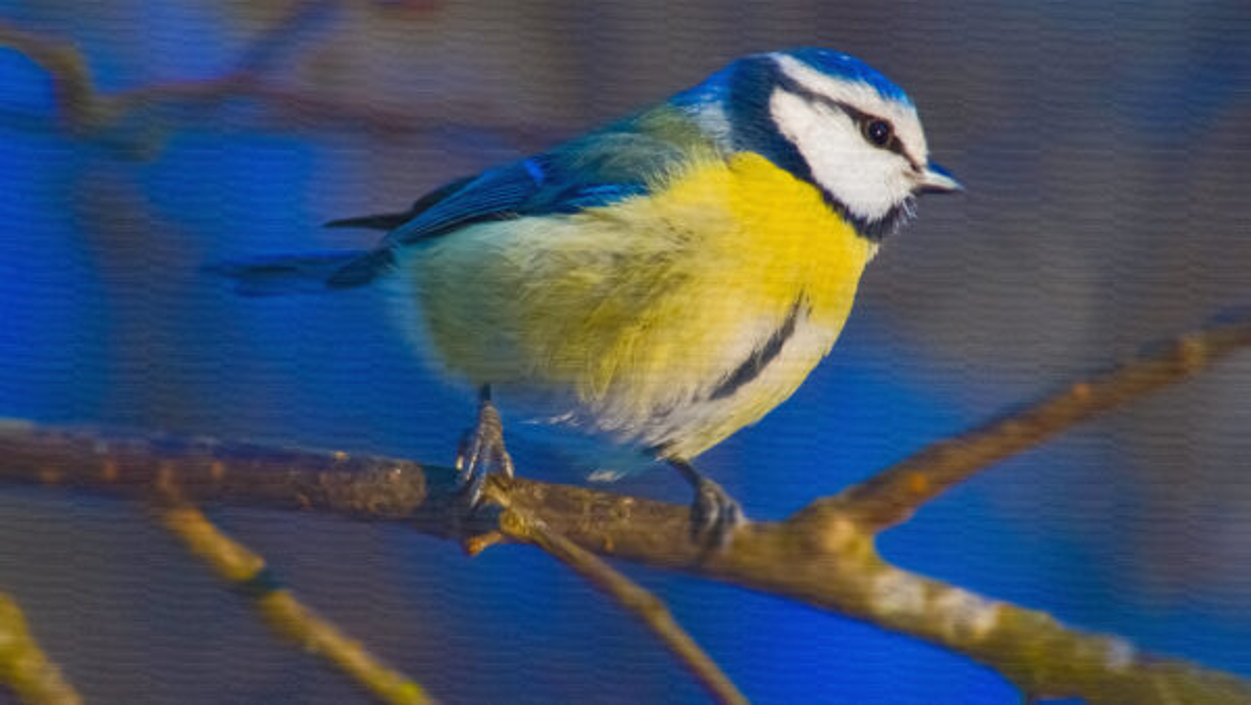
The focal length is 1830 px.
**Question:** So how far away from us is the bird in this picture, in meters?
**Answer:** about 0.259 meters

